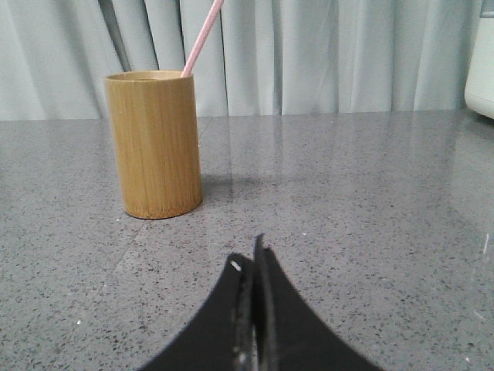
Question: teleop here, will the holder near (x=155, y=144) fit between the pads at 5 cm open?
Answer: no

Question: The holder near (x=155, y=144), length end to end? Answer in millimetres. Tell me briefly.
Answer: The longest visible dimension of the holder near (x=155, y=144) is 150 mm.

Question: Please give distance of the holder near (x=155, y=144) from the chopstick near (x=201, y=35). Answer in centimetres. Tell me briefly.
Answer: Measured point to point, the holder near (x=155, y=144) and the chopstick near (x=201, y=35) are 10.5 cm apart.

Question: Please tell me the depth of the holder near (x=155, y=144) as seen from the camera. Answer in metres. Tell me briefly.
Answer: From where the picture was taken, the holder near (x=155, y=144) is about 0.339 m away.

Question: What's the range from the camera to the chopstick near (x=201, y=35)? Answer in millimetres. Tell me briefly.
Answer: The camera sees the chopstick near (x=201, y=35) at a depth of 339 mm.

